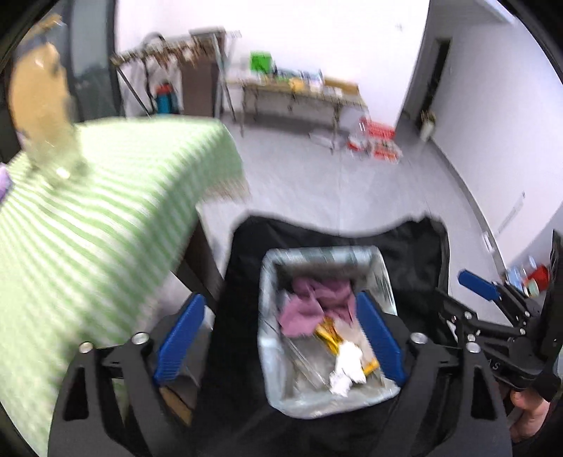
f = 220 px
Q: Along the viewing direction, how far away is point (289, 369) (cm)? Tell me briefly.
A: Looking through the camera, point (289, 369) is about 30.2 centimetres away.
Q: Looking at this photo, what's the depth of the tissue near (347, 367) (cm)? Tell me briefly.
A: From the lens, the tissue near (347, 367) is about 28.1 centimetres away.
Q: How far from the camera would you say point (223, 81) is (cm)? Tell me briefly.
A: Looking through the camera, point (223, 81) is about 144.4 centimetres away.
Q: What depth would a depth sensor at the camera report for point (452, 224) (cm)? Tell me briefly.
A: Relative to the camera, point (452, 224) sits at a depth of 132.3 centimetres.
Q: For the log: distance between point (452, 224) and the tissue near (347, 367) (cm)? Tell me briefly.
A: Measured point to point, point (452, 224) and the tissue near (347, 367) are 167.6 centimetres apart.
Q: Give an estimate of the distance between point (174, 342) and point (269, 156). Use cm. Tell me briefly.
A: Taking depth into account, point (174, 342) and point (269, 156) are 162.2 centimetres apart.
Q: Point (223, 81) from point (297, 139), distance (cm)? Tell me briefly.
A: Taking depth into account, point (223, 81) and point (297, 139) are 85.6 centimetres apart.
